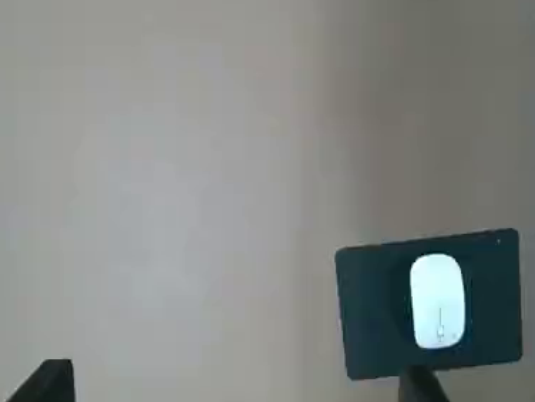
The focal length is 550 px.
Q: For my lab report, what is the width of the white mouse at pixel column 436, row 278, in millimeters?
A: approximately 59 mm
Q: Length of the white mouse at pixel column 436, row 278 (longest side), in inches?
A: approximately 4.3 in
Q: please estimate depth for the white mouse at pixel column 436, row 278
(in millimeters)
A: approximately 607 mm
